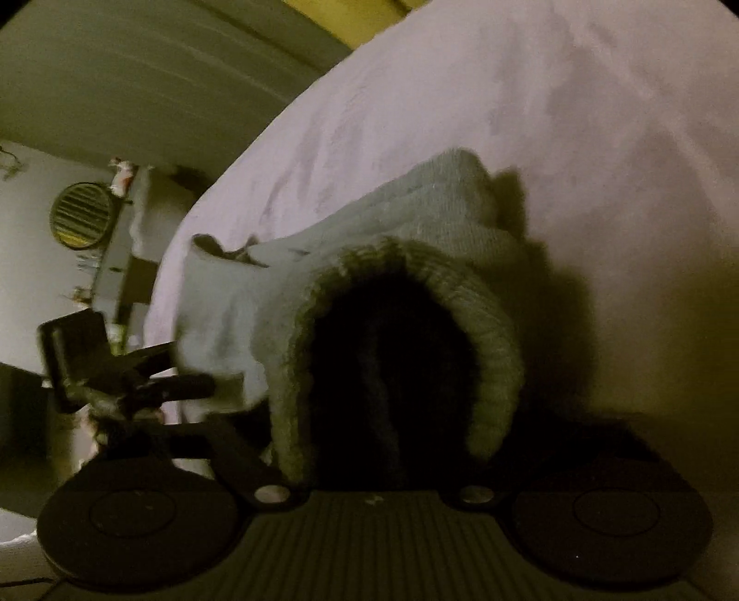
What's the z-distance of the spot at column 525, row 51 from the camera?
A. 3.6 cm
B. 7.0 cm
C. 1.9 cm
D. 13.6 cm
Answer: D
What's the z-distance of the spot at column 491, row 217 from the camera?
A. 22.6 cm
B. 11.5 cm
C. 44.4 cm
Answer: B
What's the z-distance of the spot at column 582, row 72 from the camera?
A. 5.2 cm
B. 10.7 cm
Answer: B
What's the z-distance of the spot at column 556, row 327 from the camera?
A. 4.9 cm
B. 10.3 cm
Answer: B
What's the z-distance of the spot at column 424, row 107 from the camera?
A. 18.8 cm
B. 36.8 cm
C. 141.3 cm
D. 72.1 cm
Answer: A
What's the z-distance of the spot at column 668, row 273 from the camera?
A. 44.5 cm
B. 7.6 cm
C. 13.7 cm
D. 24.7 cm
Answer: B
